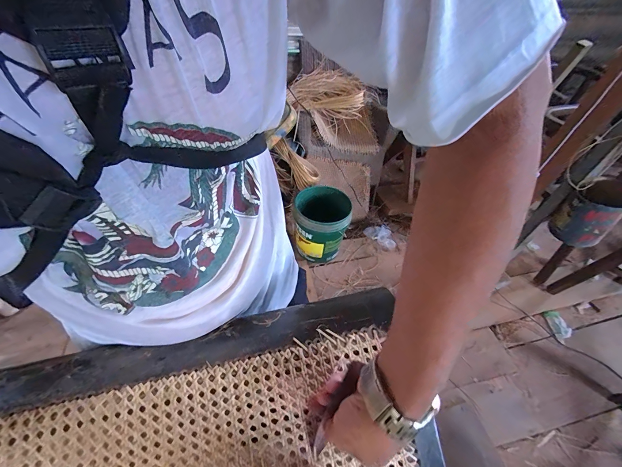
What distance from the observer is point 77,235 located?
0.190 metres

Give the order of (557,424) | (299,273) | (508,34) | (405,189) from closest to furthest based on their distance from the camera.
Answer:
1. (508,34)
2. (299,273)
3. (557,424)
4. (405,189)

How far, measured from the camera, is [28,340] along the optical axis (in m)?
1.145

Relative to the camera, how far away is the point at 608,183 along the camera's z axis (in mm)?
922

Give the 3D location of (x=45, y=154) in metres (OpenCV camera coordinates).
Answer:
(-0.130, -0.039, 0.137)

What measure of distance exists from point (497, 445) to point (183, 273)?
4.351ft

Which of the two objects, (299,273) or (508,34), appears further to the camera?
(299,273)

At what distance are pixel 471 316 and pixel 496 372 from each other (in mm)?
1330

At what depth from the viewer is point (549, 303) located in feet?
4.455

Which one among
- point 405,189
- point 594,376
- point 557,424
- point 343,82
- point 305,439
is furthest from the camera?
point 405,189

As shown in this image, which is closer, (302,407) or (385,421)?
(385,421)

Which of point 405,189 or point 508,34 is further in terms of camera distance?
point 405,189

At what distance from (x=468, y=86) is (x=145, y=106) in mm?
185

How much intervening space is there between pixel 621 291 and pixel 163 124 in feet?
6.749

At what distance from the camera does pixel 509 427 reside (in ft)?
3.459

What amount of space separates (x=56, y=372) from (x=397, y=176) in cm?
198.8

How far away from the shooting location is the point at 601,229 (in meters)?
0.940

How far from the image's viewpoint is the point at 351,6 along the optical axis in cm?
15.3

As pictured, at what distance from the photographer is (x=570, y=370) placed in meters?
1.204

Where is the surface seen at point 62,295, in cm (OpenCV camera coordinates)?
(-21.6, 5.4, 24.3)

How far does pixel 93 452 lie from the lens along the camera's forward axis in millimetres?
295

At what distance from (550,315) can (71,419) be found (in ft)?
5.763

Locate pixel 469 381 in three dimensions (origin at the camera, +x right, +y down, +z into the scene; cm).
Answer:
(64.7, 60.6, 114.2)
